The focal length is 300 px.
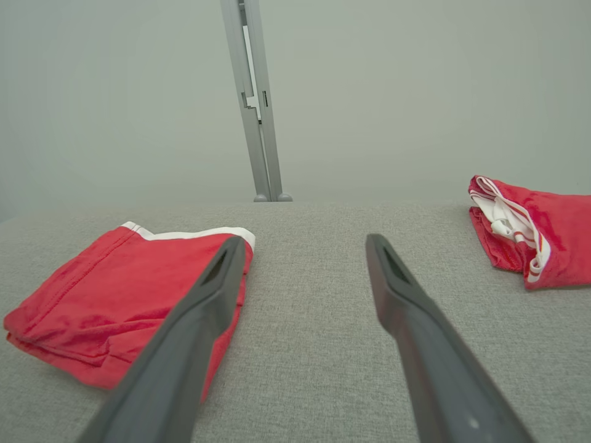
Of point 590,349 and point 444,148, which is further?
point 444,148

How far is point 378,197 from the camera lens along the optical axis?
787 millimetres

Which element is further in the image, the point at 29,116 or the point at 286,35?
the point at 29,116

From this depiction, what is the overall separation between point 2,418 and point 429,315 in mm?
305

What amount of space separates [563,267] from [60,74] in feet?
3.39

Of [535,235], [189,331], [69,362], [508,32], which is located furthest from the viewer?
[508,32]

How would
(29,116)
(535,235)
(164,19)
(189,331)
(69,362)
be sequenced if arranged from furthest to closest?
1. (29,116)
2. (164,19)
3. (535,235)
4. (69,362)
5. (189,331)

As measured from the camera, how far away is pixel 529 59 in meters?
0.60

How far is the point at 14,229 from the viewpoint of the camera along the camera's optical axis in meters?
0.50

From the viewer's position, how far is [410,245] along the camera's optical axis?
335 millimetres

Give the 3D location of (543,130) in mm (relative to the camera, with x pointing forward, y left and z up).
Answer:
(657, -545, 200)

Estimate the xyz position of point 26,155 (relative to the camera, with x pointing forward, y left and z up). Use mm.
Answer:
(858, 787, 194)

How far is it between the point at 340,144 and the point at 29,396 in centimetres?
68.1

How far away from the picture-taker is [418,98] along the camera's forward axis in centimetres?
66.2

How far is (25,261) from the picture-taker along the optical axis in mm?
385

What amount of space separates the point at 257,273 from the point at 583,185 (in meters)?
0.83

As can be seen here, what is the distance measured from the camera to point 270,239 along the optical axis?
0.37m

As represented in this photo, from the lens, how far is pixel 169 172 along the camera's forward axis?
834 mm

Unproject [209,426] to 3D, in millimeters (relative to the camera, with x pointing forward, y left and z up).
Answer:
(192, 55, -131)

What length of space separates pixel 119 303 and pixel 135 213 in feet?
0.95

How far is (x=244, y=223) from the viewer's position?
0.42 m

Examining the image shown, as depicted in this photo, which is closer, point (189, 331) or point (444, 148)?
point (189, 331)

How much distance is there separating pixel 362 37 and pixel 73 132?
0.78 metres
